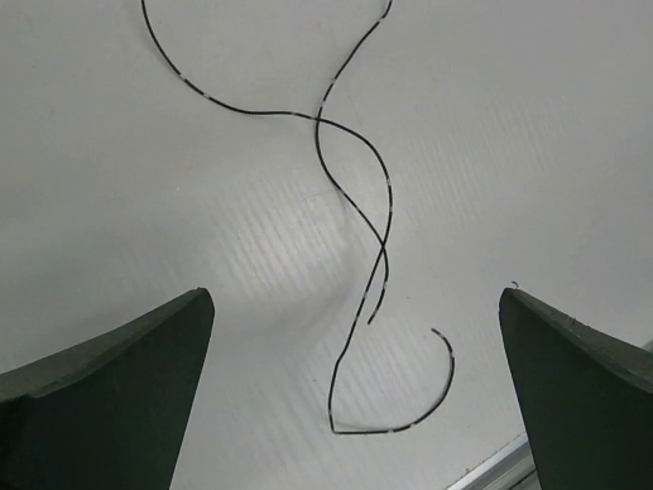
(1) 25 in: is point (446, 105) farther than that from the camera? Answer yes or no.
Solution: no
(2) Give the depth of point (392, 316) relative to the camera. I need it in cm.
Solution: Point (392, 316) sits about 25.7 cm away.
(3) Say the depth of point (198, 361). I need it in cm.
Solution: Depth: 14.0 cm.
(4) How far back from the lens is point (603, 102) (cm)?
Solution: Somewhere near 30.5 cm.
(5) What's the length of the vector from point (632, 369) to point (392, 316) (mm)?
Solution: That's roughly 176 mm.
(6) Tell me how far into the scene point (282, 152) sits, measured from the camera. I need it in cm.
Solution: The camera is 24.7 cm from point (282, 152).
